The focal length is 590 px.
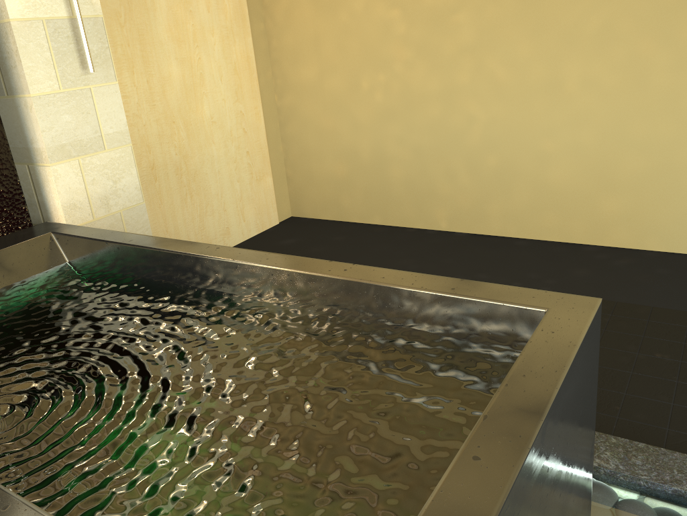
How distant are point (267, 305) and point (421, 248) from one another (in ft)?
7.25

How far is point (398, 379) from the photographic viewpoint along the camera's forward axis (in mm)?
1298

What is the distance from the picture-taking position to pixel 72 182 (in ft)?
9.19

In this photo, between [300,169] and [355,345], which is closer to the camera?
[355,345]

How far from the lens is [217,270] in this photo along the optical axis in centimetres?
184

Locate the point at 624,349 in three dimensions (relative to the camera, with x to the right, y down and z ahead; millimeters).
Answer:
(1172, 419, 2478)

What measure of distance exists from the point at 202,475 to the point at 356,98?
11.1ft

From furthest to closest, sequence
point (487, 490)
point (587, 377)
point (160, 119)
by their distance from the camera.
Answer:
point (160, 119) → point (587, 377) → point (487, 490)

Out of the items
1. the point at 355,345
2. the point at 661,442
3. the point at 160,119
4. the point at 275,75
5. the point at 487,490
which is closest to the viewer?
the point at 487,490

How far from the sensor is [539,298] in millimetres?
1345

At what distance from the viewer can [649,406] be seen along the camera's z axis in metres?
2.12

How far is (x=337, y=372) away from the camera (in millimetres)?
1354

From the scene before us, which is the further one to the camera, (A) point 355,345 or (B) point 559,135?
(B) point 559,135

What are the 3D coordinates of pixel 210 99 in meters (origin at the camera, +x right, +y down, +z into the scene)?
(-0.87, -0.98, 3.92)

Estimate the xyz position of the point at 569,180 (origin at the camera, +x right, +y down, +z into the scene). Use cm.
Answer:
(134, -41, 353)

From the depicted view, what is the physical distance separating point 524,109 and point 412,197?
977 mm

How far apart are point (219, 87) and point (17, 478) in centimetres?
323

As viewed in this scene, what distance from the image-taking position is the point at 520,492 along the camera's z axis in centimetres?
87

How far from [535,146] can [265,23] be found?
2.12 m

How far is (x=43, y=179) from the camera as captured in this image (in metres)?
2.77

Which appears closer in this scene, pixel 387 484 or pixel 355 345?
pixel 387 484

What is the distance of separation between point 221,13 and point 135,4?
69 centimetres

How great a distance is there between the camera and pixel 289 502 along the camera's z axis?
0.99m
